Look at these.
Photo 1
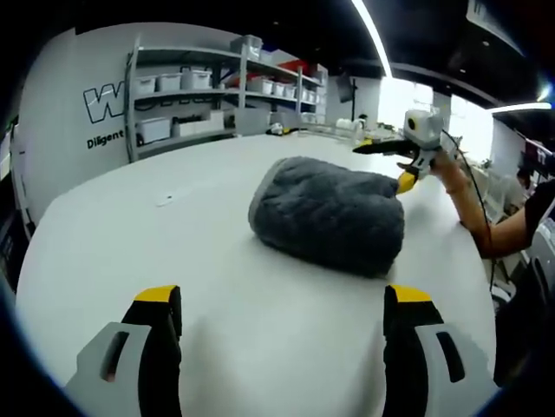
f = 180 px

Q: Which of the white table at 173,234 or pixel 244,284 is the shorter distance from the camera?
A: Pixel 244,284.
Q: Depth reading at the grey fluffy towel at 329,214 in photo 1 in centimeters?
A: 18.0 cm.
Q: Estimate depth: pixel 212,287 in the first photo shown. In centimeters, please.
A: 15.9 cm.
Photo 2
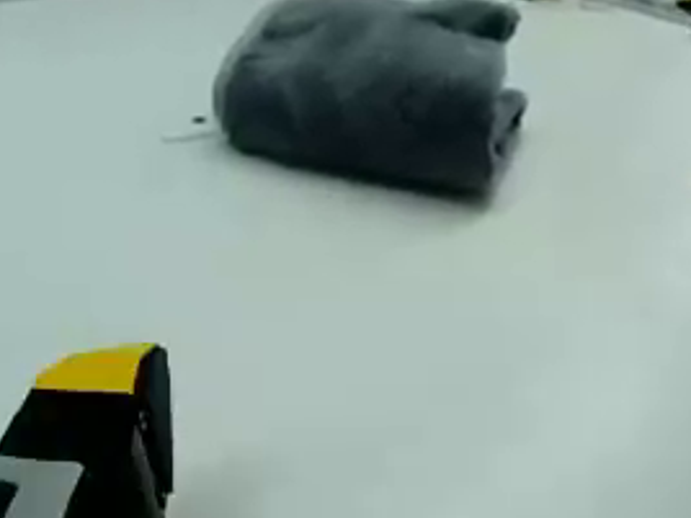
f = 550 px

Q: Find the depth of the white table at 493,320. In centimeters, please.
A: 21.6 cm.
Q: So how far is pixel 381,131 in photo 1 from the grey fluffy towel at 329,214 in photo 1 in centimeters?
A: 354.2 cm.
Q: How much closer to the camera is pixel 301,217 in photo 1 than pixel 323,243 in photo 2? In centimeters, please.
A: 6.9 cm.
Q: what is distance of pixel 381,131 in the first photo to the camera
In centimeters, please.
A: 285.5 cm.
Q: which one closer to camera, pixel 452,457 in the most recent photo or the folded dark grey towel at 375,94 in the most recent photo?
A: Pixel 452,457 in the most recent photo.
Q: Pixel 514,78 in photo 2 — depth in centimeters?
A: 52.0 cm.
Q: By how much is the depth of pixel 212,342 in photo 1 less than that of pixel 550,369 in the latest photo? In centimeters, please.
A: 8.3 cm.
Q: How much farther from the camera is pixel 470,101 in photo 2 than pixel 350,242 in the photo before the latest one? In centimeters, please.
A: 9.0 cm.
